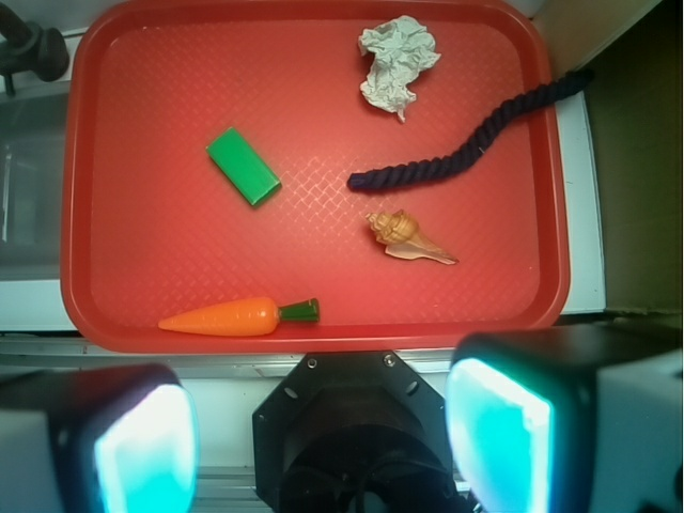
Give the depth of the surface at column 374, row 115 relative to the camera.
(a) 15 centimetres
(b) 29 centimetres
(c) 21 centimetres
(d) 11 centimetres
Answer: b
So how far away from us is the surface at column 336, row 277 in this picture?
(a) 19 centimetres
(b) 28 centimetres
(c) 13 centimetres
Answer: b
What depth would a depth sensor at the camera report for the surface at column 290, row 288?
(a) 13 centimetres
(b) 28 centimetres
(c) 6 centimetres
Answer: b
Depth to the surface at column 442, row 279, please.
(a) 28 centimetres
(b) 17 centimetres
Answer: a
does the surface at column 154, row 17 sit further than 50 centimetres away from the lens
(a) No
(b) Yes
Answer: a
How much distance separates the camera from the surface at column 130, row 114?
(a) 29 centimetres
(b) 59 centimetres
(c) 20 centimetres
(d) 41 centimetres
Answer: a
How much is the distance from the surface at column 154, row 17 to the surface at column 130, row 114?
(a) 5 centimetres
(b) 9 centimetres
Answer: b
